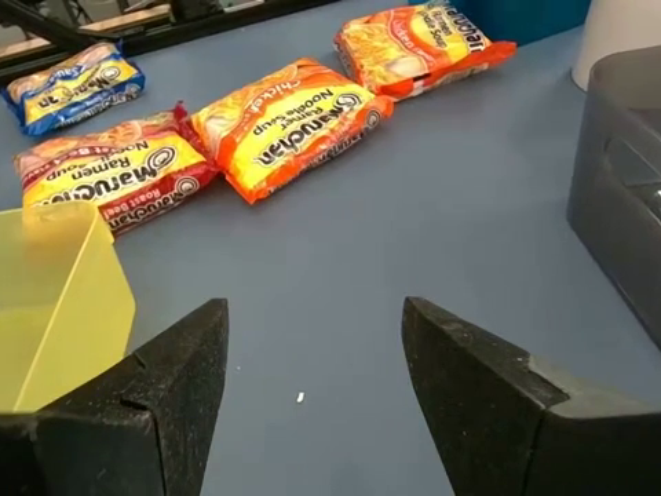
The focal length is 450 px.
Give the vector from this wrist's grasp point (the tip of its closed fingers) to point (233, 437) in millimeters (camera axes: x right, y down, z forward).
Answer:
(-42, 64, 83)

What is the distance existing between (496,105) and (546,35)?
0.123 metres

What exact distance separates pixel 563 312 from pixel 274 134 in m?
0.198

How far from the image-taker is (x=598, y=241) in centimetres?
23.4

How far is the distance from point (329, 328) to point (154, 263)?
121mm

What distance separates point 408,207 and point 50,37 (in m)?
0.471

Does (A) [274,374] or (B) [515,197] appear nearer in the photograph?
(A) [274,374]

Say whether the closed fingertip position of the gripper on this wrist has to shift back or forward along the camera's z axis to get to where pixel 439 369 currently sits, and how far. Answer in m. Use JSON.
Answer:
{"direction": "back", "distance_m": 0.020}

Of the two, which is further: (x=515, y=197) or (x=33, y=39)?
(x=33, y=39)

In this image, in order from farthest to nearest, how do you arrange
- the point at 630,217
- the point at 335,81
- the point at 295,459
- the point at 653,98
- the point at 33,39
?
1. the point at 33,39
2. the point at 335,81
3. the point at 653,98
4. the point at 630,217
5. the point at 295,459

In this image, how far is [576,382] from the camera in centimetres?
7.0

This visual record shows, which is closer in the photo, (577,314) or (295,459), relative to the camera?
(295,459)

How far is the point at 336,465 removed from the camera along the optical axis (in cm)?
18.2

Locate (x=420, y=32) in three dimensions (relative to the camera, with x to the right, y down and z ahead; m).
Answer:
(0.075, -0.181, 0.386)

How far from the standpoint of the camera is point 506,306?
0.747 ft

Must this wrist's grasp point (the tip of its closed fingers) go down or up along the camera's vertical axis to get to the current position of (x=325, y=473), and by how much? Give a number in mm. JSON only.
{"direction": "down", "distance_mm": 72}

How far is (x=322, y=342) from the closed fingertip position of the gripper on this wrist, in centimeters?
11.6

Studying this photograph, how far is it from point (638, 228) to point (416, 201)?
0.116 m

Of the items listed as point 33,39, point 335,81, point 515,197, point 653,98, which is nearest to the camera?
point 653,98

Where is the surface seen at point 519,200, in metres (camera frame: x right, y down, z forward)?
(0.111, -0.028, 0.279)

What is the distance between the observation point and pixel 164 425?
6.2 cm

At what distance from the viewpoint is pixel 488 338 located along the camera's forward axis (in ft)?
0.282

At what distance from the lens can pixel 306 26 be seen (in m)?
0.510

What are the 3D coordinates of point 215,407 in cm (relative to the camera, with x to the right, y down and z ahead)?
(-2.4, 3.3, 9.1)

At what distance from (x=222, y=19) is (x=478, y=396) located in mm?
561

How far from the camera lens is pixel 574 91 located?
354 mm

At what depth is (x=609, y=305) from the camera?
223mm
